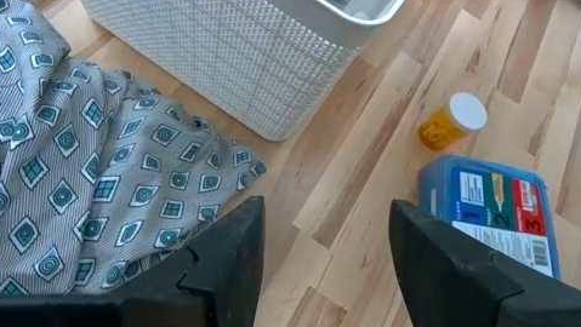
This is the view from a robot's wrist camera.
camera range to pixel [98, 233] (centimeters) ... 27
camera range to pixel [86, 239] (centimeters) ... 27
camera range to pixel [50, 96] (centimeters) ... 27
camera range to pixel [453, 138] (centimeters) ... 43
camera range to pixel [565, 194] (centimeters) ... 49
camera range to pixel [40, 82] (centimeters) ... 27
